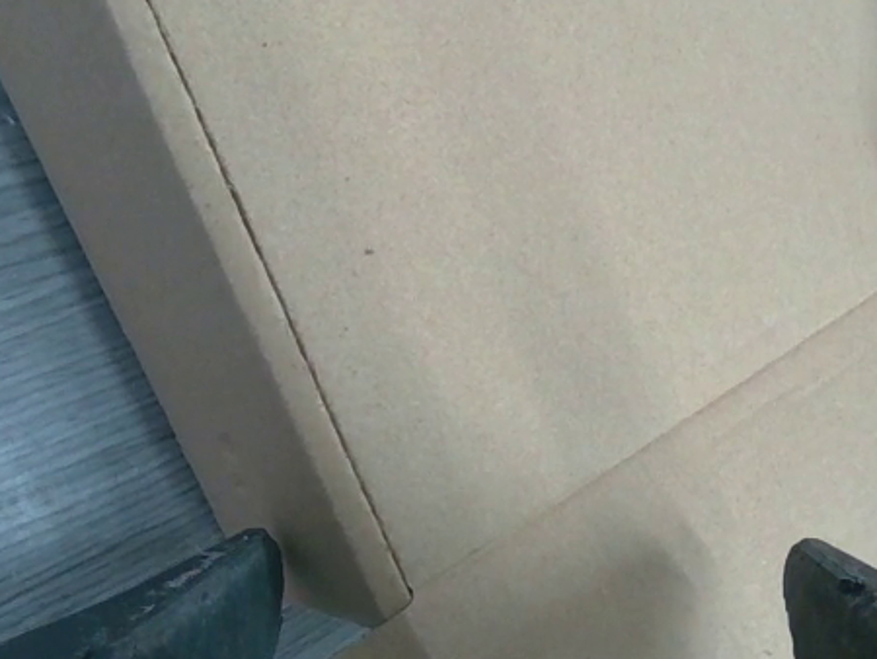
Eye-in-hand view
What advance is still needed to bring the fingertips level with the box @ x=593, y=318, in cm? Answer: ~4.0cm
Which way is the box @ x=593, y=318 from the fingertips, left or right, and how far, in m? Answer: right by 0.012m
